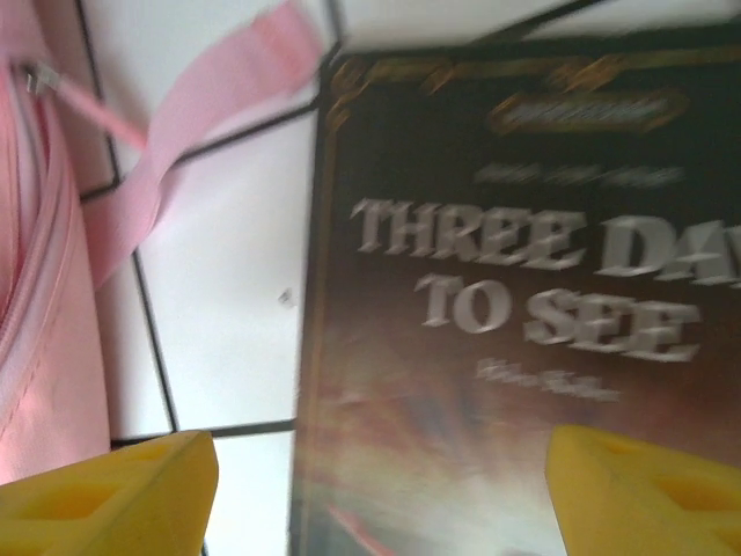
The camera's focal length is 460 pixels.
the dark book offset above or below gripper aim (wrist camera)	up by 2.8 centimeters
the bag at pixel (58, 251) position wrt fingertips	left by 10.3 centimeters; up by 1.6 centimeters; forward by 6.7 centimeters
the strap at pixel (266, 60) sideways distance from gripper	left by 3.6 centimeters
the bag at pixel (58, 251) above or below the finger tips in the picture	above
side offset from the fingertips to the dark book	right by 3.7 centimeters
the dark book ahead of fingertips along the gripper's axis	3.9 centimeters
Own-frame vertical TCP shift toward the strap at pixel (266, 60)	up
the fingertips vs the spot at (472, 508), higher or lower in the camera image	higher
